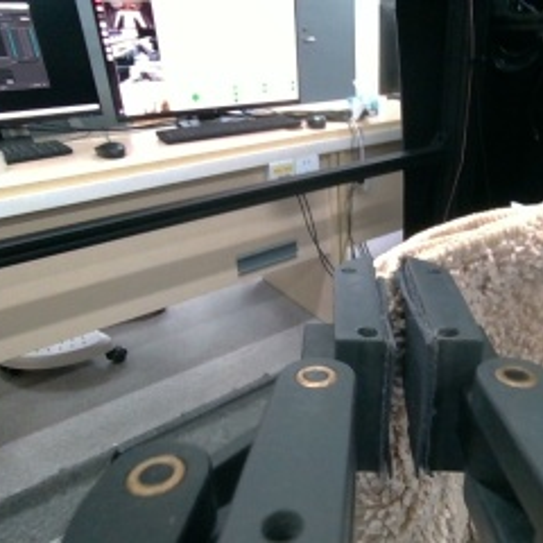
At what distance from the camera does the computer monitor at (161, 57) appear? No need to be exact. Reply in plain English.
About 1454mm.
